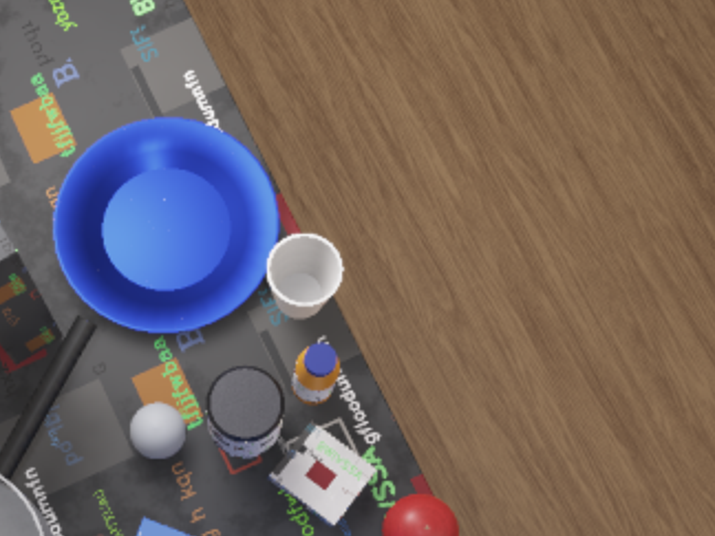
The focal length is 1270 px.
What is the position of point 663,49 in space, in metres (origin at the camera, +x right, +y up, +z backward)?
(0.477, 0.345, -2.187)

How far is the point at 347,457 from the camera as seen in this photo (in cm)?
126.3

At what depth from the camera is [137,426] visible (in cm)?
122.9

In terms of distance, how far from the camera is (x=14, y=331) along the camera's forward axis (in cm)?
118.7

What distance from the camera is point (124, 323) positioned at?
128.6 centimetres

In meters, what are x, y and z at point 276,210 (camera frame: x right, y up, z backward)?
(-0.085, 0.060, -1.336)

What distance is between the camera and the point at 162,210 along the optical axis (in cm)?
134.4

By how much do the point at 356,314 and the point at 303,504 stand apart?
773 mm

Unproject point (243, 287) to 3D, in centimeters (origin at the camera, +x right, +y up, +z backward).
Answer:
(-11.7, -2.0, -131.2)

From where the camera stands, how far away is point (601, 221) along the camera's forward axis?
2.093 meters

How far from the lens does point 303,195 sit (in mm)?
2062

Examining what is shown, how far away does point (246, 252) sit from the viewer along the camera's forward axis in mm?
1331

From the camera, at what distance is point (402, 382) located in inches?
78.28

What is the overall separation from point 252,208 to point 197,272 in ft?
0.292
